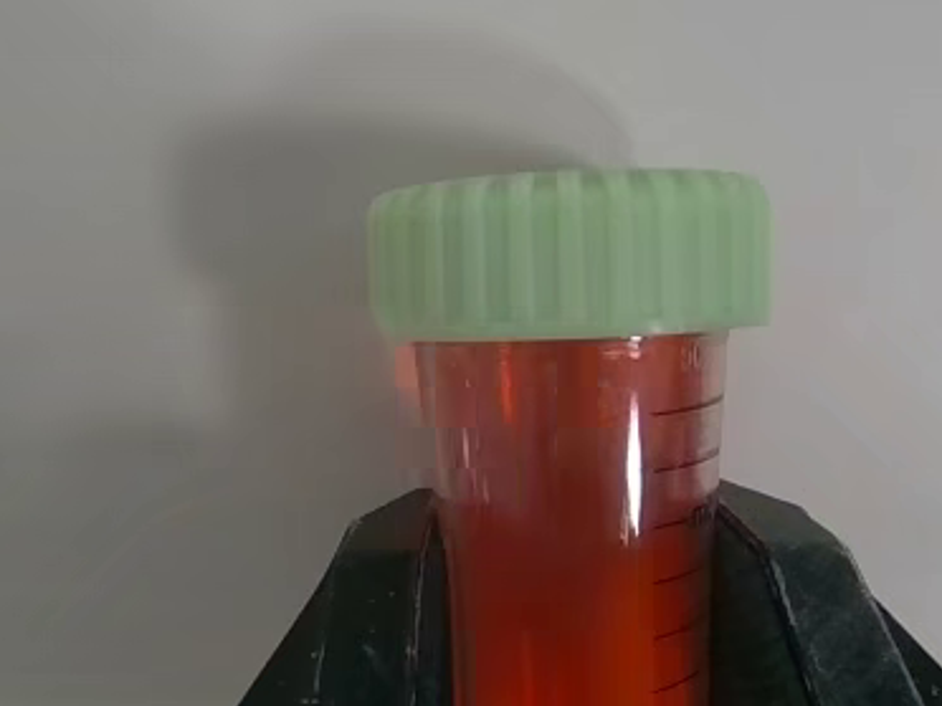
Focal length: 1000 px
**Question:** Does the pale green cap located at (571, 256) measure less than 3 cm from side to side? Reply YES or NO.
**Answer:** YES

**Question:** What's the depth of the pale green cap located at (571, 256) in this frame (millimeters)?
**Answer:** Depth: 75 mm.

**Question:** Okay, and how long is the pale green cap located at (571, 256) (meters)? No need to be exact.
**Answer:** 0.04 m, roughly.

